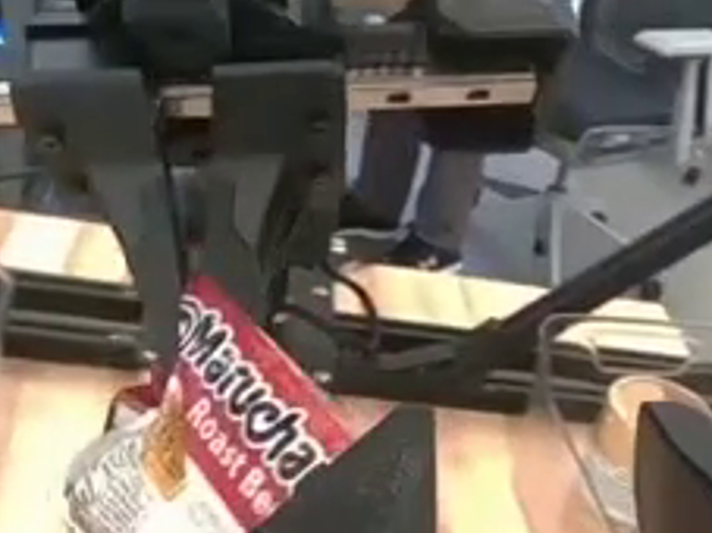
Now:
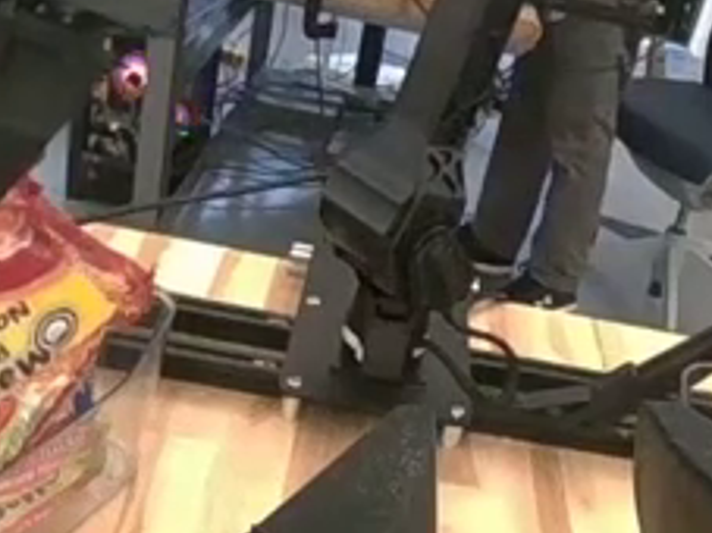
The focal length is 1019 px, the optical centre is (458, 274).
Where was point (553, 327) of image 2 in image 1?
[420, 287]
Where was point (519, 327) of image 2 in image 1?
[385, 288]
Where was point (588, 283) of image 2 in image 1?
[471, 244]
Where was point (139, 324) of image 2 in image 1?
out of view
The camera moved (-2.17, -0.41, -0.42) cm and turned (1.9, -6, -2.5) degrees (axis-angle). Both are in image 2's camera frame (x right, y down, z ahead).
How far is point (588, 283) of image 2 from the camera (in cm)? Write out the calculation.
Match in image 1: (471, 244)
Lens distortion: small
Without the rotation = (471, 244) rotated by (-1.9, 6, 2.5) degrees = (579, 281)
Shift in x = 579 − 588 = -9 px, too small to triangulate
Depth ≈ 272.2 cm
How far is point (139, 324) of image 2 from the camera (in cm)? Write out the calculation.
Match in image 1: out of view, so can't triangulate
Depth ≈ 51.9 cm
